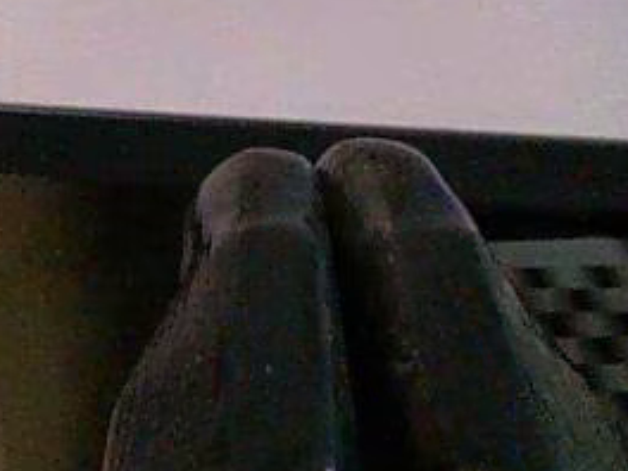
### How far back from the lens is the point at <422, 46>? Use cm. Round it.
Approximately 23 cm

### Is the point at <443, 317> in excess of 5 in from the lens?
No

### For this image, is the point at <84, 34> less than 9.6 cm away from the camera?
No

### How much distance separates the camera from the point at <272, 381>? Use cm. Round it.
Approximately 6 cm

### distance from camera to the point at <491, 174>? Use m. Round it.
Approximately 0.20 m

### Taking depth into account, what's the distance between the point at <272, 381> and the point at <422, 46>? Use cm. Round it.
Approximately 17 cm

